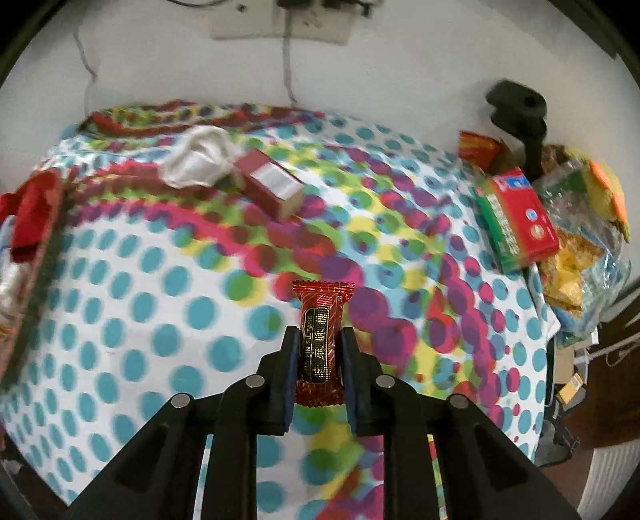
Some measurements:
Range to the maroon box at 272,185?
I'd say 191 millimetres.
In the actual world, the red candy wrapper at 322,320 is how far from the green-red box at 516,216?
They're about 258 millimetres apart.
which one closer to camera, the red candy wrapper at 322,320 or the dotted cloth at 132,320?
It looks like the red candy wrapper is nearer.
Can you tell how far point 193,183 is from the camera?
The camera is 195 millimetres from point 193,183.
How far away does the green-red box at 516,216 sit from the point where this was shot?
Depth: 211 millimetres.
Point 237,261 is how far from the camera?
The camera is 188 millimetres from point 237,261.
